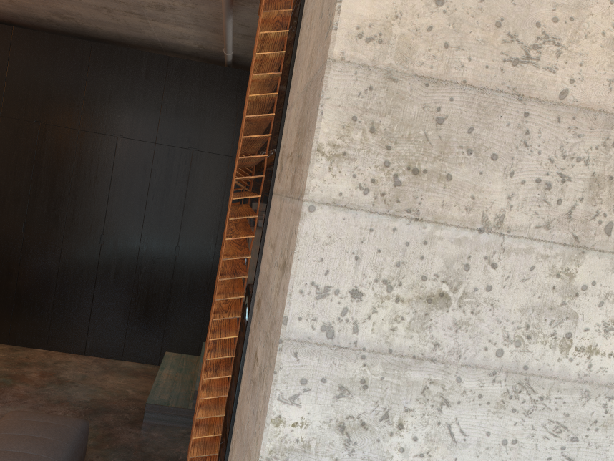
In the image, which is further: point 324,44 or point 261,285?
point 261,285

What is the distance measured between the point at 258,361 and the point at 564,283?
0.55m

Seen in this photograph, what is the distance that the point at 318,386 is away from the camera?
92 centimetres

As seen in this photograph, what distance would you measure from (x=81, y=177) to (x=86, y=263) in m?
0.84

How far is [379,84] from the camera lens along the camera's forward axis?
897 mm

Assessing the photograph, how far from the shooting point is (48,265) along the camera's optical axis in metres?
6.09

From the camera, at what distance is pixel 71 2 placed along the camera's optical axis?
520 cm

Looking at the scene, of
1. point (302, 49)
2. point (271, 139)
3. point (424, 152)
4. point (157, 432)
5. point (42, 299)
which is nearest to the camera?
point (424, 152)

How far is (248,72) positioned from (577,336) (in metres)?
5.58

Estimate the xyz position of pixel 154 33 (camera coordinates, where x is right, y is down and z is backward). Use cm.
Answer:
(-141, -183, -585)

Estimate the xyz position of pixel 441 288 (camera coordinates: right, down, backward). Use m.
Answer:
(0.20, 0.08, -0.93)

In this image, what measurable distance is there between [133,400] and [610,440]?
4783mm

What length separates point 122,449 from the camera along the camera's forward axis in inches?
169

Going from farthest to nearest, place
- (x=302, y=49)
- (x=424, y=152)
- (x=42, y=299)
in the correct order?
(x=42, y=299)
(x=302, y=49)
(x=424, y=152)

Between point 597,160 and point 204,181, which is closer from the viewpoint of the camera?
point 597,160

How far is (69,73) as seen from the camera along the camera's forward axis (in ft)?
19.6

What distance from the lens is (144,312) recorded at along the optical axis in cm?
623

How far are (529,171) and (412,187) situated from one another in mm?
176

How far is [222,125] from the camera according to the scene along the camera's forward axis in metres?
6.19

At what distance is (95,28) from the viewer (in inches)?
238

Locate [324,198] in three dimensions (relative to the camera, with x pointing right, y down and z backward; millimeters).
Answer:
(25, -45, -900)

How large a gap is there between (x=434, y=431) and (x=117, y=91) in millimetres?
5719

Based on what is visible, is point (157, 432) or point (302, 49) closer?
point (302, 49)
